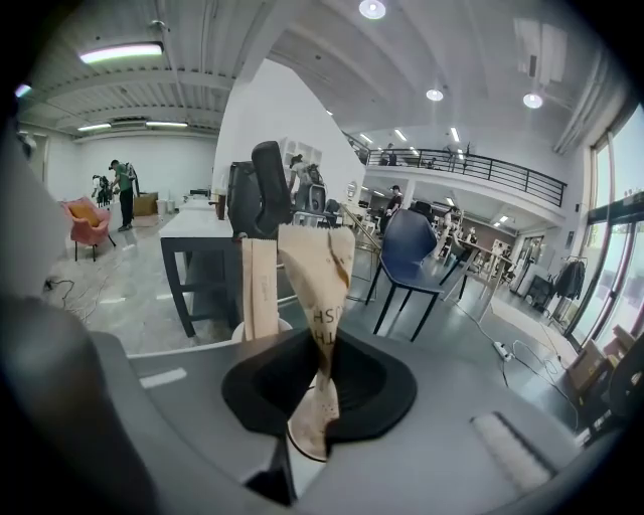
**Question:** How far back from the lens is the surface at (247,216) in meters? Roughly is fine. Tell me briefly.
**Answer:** Close to 1.9 m.

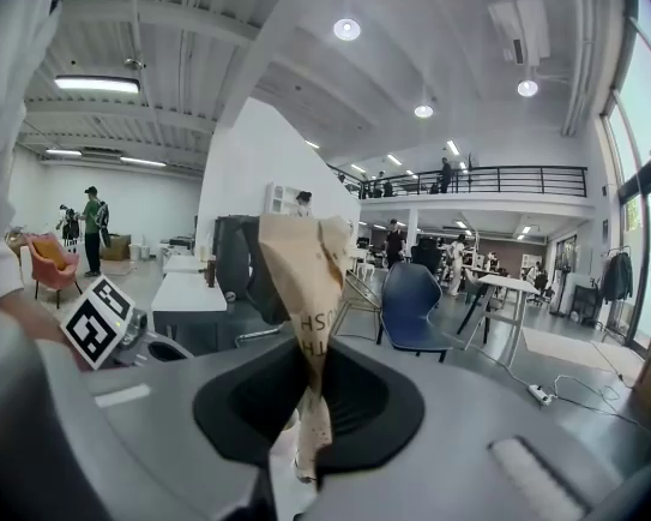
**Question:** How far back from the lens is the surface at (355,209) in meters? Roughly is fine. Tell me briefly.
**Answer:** Close to 5.1 m.

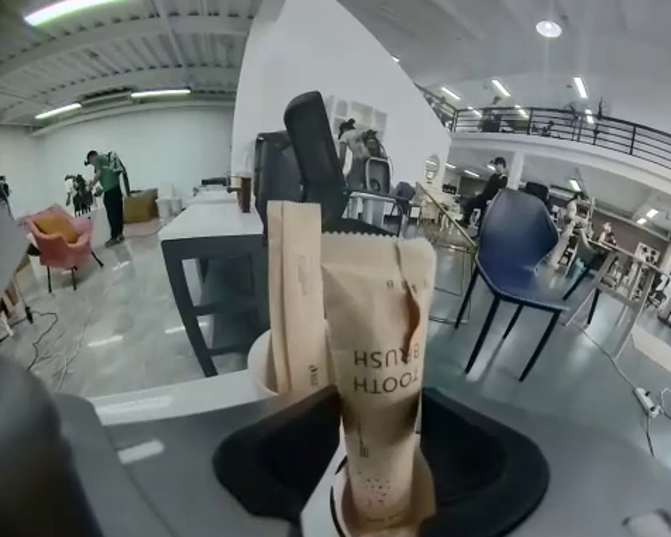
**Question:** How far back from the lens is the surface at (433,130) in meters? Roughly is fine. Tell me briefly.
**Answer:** Close to 3.6 m.

